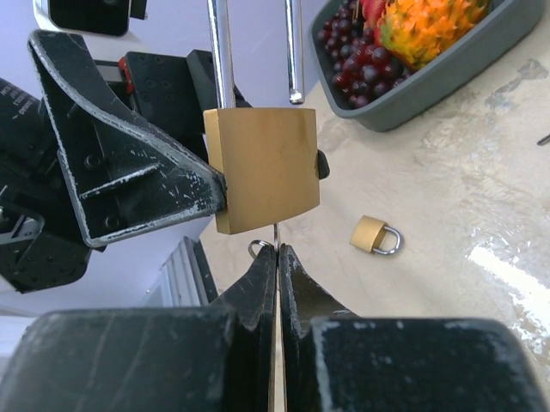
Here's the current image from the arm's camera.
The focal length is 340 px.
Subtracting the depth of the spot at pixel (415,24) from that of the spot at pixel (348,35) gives 19.2 centimetres.
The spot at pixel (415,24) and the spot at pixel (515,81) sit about 11.4 centimetres from each other.
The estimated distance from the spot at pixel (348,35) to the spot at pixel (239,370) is 58.6 centimetres.
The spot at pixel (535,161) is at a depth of 28.3 centimetres.
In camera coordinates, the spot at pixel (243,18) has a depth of 56.7 centimetres.
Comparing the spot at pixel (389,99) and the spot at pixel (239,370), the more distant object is the spot at pixel (389,99).
